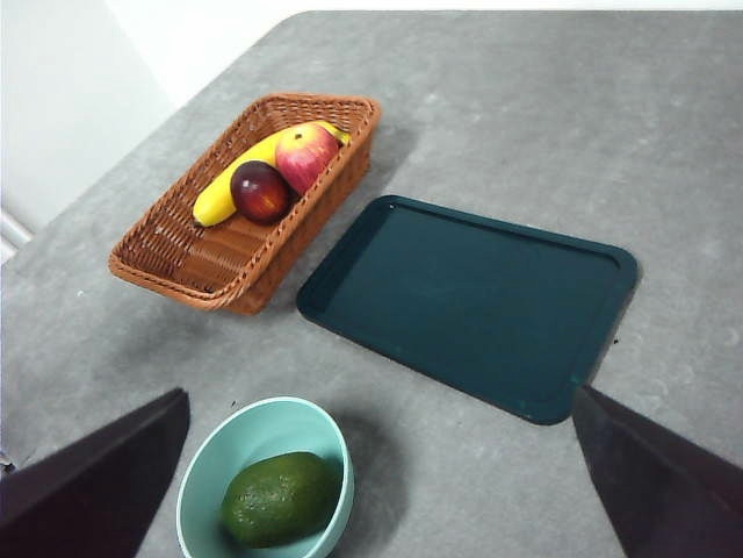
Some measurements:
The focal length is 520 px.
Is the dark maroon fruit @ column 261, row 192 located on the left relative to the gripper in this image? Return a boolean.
true
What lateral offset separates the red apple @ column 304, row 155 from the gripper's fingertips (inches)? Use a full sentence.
Seen from the wrist camera, the red apple @ column 304, row 155 is offset from the fingertips by 3.0 inches to the left.
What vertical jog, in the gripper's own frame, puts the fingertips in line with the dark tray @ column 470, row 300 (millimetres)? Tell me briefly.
Move 105 millimetres down.
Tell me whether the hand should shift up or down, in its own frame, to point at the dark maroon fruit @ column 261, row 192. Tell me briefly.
You'd move down.
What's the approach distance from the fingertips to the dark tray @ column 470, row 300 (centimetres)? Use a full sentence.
Moving straight along its axis, the tool tip reaches the level of the dark tray @ column 470, row 300 after 29.7 centimetres.
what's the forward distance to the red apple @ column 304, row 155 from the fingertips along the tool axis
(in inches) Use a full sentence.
The approach depth from the fingertips to the red apple @ column 304, row 155 is about 17.2 inches.
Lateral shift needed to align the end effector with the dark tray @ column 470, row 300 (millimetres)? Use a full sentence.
To be in line with the dark tray @ column 470, row 300, the fingertips should slide 75 millimetres to the right.
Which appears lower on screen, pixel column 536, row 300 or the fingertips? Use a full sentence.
The fingertips are lower in the shot.
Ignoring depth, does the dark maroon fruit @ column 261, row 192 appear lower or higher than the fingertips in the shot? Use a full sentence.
In the shot, the dark maroon fruit @ column 261, row 192 appears higher than the fingertips.
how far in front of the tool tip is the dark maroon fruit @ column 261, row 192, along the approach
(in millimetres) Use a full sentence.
Ignoring sideways offset, the dark maroon fruit @ column 261, row 192 is ahead of the fingertips along the gripper's pointing direction by 426 millimetres.
